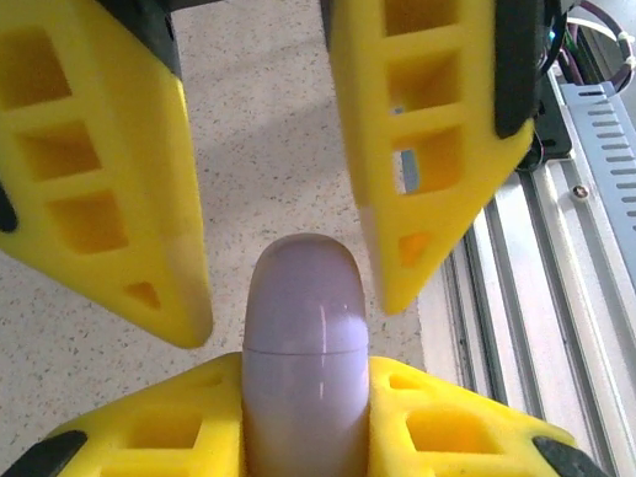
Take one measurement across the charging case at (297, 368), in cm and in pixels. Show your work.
Physical size ≈ 1.8 cm
Opposite edges: (242, 368), (368, 368)
Size in pixels = 368 − 242 = 126 px
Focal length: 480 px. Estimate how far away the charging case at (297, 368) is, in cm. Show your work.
Distance = focal length × physical size / size in pixels = 480 × 1.8 / 126 = 6.9 cm
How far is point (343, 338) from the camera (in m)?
0.068
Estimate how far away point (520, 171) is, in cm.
34.2
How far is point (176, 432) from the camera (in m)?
0.068
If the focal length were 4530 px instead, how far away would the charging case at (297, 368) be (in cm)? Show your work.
Distance = focal length × physical size / size in pixels = 4530 × 1.8 / 126 = 64.7 cm
